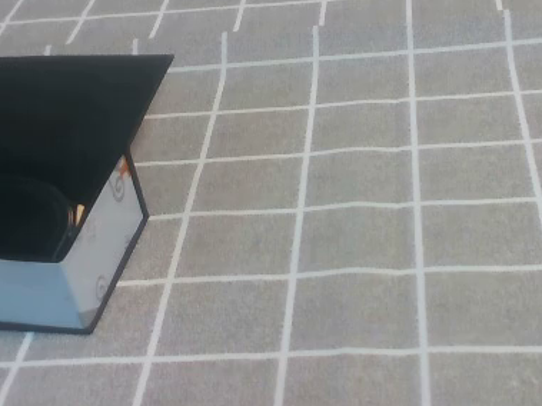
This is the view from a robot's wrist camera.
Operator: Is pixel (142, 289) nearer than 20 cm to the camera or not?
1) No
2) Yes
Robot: 1
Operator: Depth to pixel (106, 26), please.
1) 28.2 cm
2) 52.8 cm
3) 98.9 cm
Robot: 2
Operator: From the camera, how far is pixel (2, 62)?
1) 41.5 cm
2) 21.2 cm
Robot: 1
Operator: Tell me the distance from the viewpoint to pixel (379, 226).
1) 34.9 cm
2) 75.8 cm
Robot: 1
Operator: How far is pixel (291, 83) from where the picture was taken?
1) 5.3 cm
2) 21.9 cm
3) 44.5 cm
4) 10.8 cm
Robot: 3
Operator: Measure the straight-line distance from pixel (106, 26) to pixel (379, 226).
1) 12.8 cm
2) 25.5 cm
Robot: 2
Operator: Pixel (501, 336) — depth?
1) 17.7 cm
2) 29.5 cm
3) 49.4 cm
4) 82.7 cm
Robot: 2
